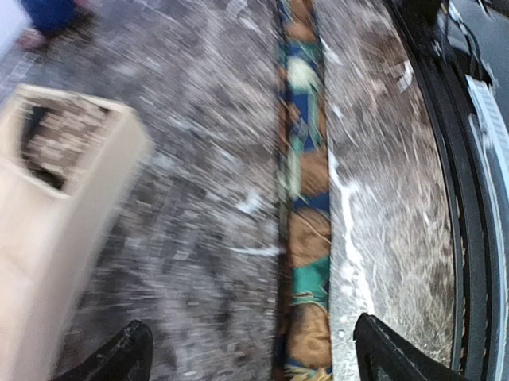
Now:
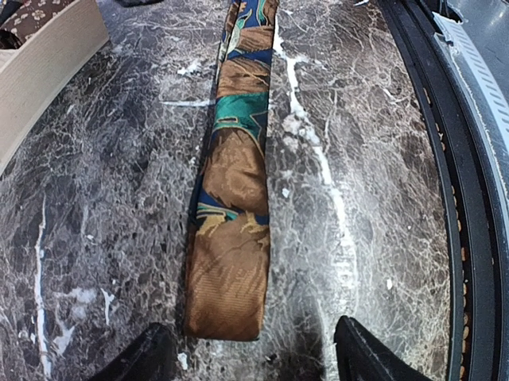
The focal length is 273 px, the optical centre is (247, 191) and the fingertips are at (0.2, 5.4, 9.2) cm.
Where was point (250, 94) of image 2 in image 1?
[319, 260]
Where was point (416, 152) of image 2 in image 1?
[441, 279]
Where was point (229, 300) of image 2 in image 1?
out of view
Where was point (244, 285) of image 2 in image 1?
out of view
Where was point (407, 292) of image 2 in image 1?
out of view
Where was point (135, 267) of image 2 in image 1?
out of view
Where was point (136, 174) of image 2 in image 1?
[220, 324]
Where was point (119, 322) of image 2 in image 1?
out of view
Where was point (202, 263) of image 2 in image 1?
out of view
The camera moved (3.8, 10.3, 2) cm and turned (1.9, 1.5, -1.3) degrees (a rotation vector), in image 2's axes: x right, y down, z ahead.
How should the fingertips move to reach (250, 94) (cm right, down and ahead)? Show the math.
In image 1: (319, 260)
Lens distortion: small
With the camera's turn undone = (319, 260) rotated by (-1.9, -1.5, 1.3) degrees = (310, 271)
Disparity in y = 271 - 94 = 177 px
Pixels from centre = 271 - 191 = 80 px
Depth = (focal length * move down - pixels from centre * move ahead) / disparity = (273 * 10.3 - 80 * 2) / 177 = (2811.9 - 160) / 177 = 2651.9 / 177 = 15.0 cm
Right of the camera ≈ 0.2 cm
Down from the camera ≈ -5.6 cm
Offset = (right, down, depth) - fingertips = (0.2, -5.6, 15.0) - (0.2, 5.4, 9.2) = (0.0, -11.0, 5.8) cm
Is that point where the fingertips would close? no
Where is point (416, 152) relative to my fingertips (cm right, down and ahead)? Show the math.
In image 1: (441, 279)
Lens distortion: too large to triangulate
Estimated depth ≈ 15.1 cm
Right of the camera ≈ 10.8 cm
Down from the camera ≈ -2.5 cm
Offset = (right, down, depth) - fingertips = (10.8, -2.5, 15.1) - (0.2, 5.4, 9.2) = (10.6, -7.9, 5.9) cm
Is that point where the fingertips would close? no
